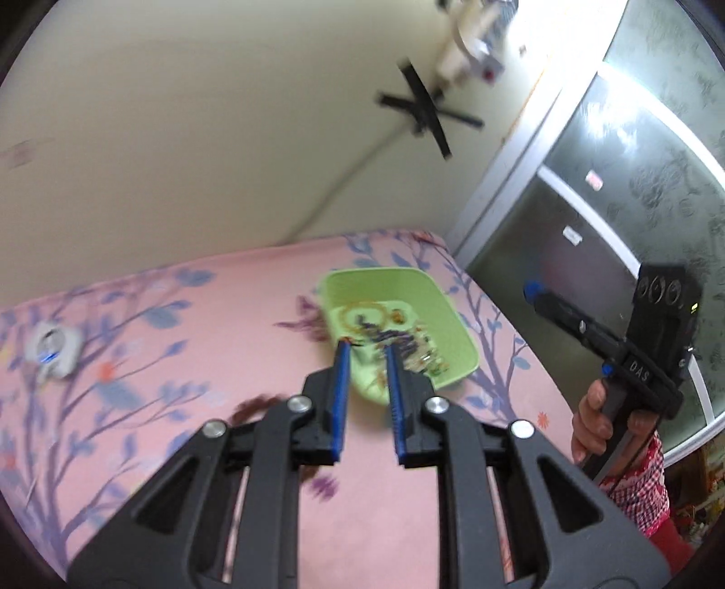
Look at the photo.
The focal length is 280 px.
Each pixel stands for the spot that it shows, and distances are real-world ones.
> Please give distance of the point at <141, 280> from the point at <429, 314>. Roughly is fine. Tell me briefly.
406 mm or so.
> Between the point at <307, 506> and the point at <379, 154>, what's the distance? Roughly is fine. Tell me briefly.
About 430 mm.
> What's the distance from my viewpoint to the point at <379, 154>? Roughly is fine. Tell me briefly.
About 362 mm from the camera.
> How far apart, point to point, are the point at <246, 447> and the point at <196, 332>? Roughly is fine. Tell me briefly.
My estimate is 267 mm.
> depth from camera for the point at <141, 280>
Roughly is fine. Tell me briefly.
I'd say 281 mm.
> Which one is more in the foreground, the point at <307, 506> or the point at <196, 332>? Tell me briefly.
The point at <307, 506> is closest.
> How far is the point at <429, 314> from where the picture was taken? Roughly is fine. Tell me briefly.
395 mm from the camera.
